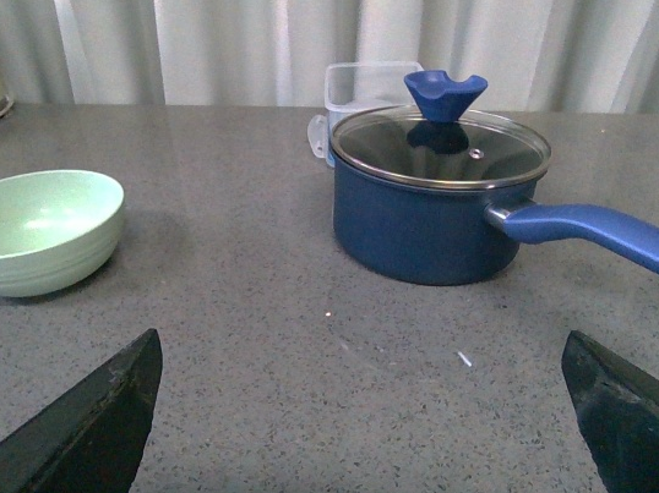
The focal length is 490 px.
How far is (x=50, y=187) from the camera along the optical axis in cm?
41.0

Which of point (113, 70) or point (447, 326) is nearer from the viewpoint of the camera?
point (447, 326)

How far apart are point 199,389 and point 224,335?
4.7 cm

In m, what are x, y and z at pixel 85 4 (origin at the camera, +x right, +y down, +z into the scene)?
(-0.361, -0.359, 0.694)

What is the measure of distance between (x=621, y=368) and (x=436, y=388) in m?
0.214

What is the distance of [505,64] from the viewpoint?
2.381 ft

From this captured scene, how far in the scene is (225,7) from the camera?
717mm

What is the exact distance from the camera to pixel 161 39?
72.4cm

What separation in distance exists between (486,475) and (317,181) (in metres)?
0.355

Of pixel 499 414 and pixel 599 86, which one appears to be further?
pixel 599 86

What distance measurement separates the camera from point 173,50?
0.733 meters

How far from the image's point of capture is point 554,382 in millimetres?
299

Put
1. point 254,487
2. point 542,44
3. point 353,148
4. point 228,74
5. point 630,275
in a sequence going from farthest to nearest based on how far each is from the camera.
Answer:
point 228,74 → point 542,44 → point 630,275 → point 353,148 → point 254,487

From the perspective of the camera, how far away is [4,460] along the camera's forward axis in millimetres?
64

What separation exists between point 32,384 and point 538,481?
285 mm

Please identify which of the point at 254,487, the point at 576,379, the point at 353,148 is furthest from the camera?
the point at 353,148

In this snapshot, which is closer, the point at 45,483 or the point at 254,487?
the point at 45,483

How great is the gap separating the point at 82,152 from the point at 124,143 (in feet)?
0.172

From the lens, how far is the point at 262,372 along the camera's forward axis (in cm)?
30.0

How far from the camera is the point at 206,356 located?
1.016 feet

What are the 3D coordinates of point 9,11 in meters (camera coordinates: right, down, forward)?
(-0.486, -0.357, 0.708)

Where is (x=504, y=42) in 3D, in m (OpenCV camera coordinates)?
(0.254, -0.298, 0.707)

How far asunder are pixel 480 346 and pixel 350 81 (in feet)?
1.670
